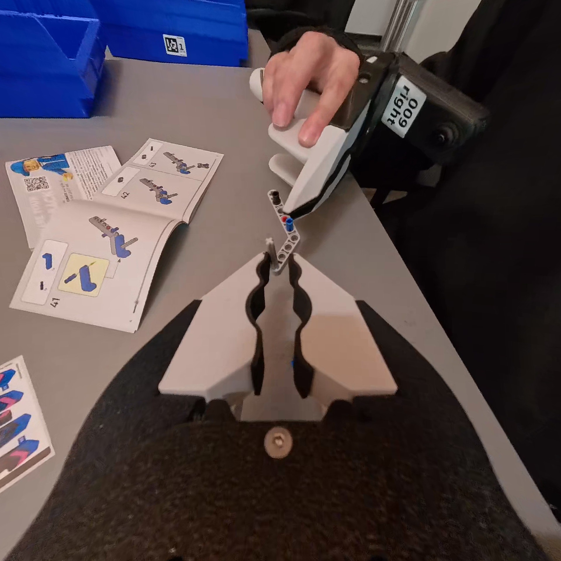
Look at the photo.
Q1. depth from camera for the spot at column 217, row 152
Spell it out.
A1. three hundred twenty-nine millimetres

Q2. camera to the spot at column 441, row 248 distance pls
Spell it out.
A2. two hundred fifty-three millimetres

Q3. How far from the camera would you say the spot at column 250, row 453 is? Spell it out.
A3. forty-eight millimetres

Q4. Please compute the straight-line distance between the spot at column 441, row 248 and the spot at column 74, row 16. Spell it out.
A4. six hundred thirty-eight millimetres

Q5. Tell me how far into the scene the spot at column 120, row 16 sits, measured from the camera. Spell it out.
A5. four hundred thirty-nine millimetres

